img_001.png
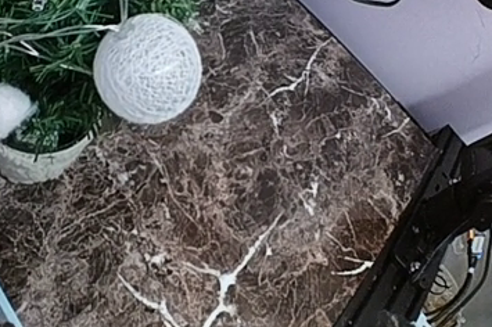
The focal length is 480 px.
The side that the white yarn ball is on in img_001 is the left.
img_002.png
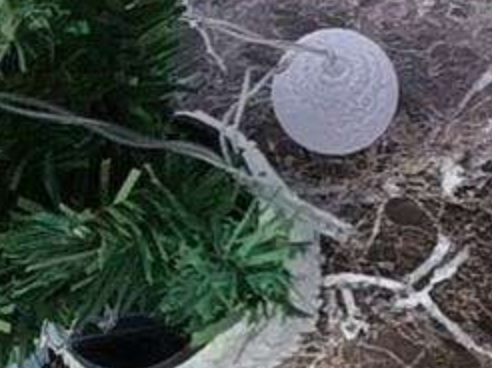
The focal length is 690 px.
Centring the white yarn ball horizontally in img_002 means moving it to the left.
